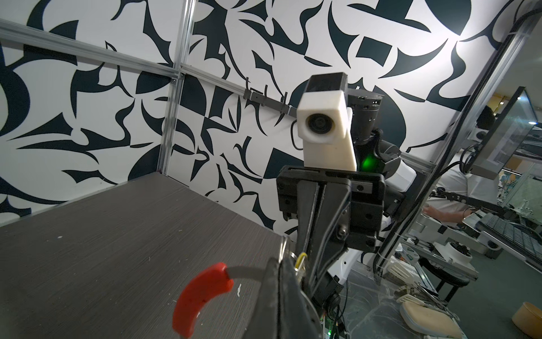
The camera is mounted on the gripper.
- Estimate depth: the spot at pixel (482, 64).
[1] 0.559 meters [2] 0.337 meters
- [1]
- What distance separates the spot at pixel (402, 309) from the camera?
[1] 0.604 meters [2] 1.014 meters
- [1]
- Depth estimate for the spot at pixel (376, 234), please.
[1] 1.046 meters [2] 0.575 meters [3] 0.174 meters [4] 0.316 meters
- [3]
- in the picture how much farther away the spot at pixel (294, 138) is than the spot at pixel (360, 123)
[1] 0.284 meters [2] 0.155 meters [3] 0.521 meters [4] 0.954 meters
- [3]
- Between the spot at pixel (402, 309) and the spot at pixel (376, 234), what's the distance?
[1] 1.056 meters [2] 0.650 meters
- [2]
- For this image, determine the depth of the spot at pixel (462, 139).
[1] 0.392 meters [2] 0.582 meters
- [2]
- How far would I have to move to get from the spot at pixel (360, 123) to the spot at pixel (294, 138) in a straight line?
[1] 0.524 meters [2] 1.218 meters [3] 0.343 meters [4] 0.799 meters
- [1]
